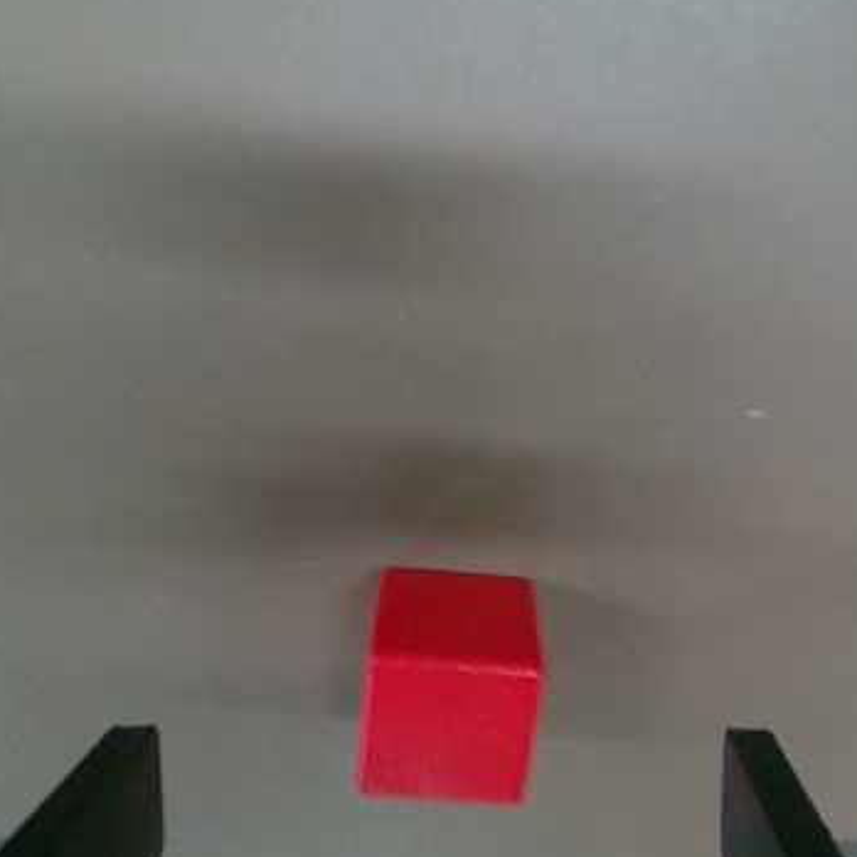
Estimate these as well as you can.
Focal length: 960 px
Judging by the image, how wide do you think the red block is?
2.0 in
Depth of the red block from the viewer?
10.4 in
